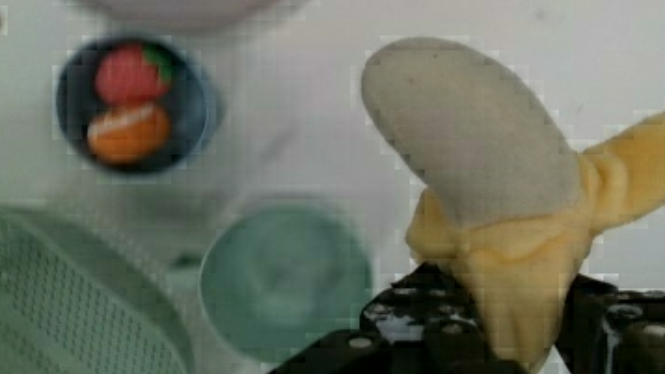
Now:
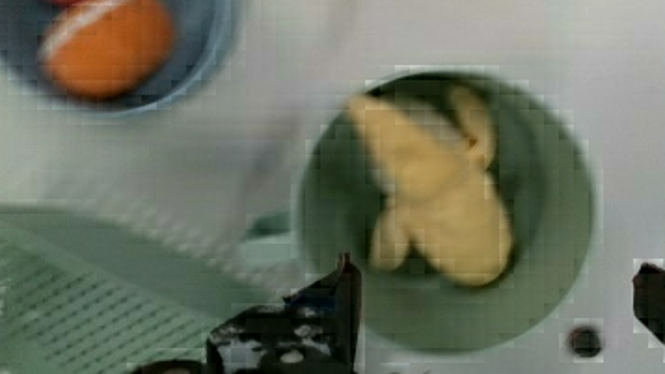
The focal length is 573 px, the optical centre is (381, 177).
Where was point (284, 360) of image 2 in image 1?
on the gripper
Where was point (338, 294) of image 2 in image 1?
on the gripper
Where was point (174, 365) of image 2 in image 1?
on the gripper
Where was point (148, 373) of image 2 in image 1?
on the gripper
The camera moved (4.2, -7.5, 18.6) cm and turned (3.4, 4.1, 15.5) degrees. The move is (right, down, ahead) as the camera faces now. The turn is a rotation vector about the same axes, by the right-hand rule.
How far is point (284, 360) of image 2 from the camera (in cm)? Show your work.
In image 1: it moves with the camera, so can't triangulate
Estimated depth ~ 10.0 cm
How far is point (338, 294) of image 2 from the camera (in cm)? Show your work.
In image 1: it moves with the camera, so can't triangulate
Estimated depth ~ 13.3 cm
